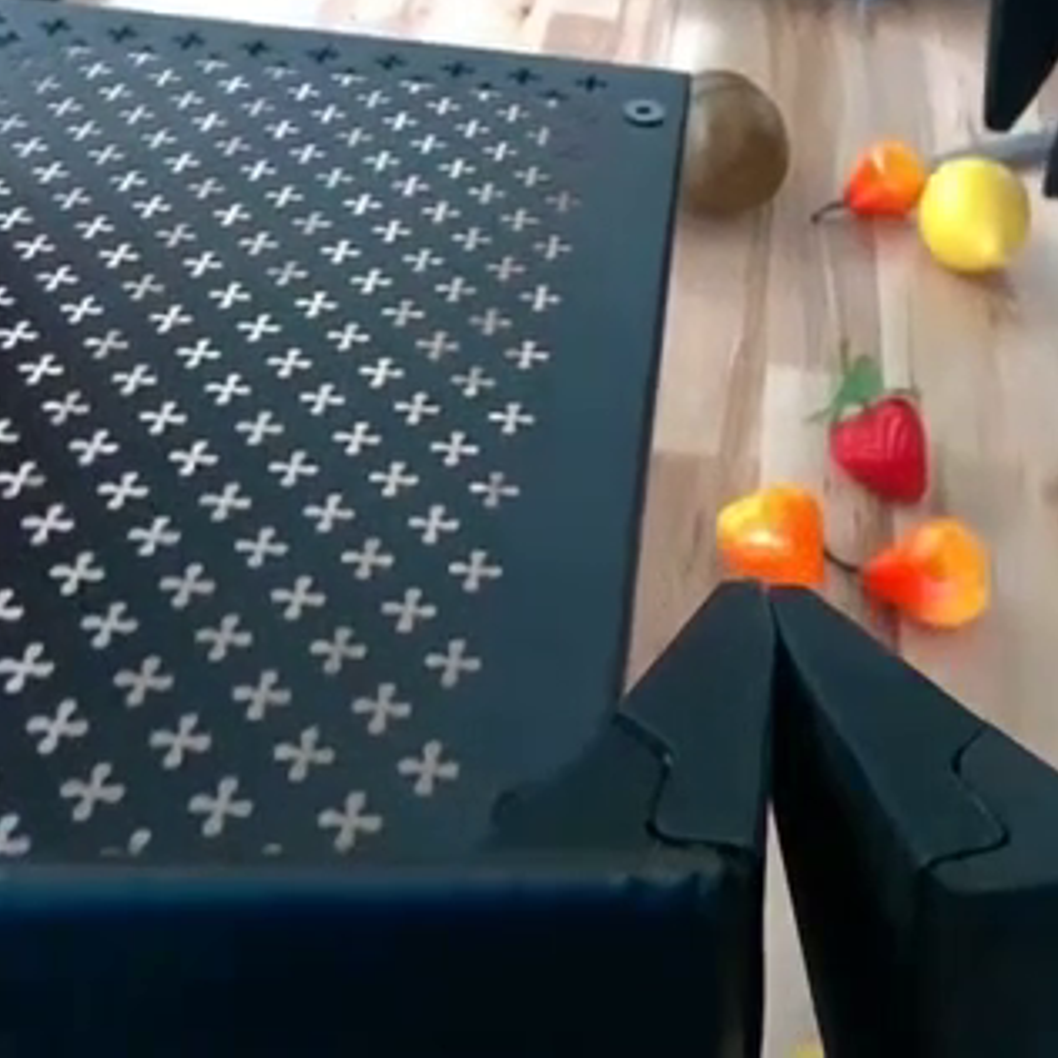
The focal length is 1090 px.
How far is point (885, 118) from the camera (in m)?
0.54
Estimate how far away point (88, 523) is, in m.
0.16
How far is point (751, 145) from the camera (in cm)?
44.8
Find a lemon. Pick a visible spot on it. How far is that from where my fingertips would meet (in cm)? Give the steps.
Where the fingertips would meet: at (770, 656), depth ≈ 11.0 cm
Lemon: at (972, 205), depth ≈ 43.3 cm
Forward = object depth − fingertip depth = 43.3 − 11.0 = 32.3 cm
Right of the fingertips ≈ 11.1 cm
Down from the fingertips ≈ -12.3 cm
Total distance = √(forward² + right² + down²) = √(32.3² + 11.1² + (-12.3)²) = 36.3 cm
